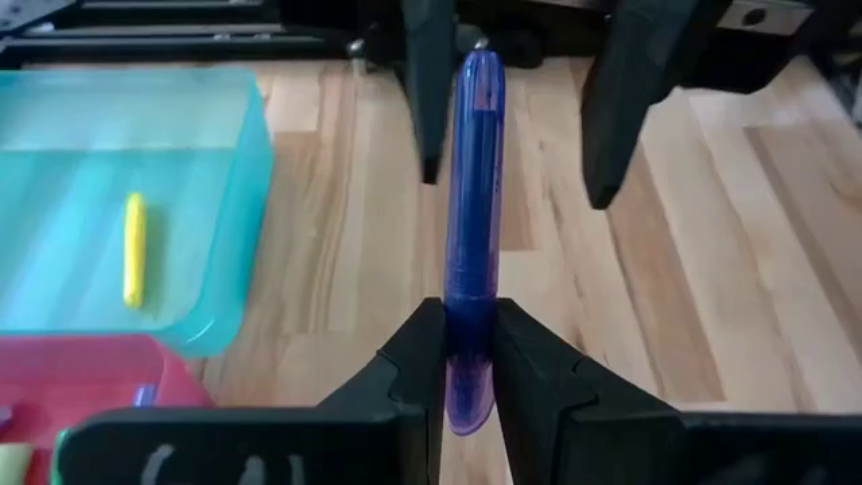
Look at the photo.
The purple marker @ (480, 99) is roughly 0.011m across.
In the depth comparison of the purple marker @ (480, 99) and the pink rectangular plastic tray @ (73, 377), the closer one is the purple marker.
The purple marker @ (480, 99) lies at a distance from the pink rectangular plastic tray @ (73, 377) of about 0.283m.
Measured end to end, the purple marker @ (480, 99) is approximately 0.086m.
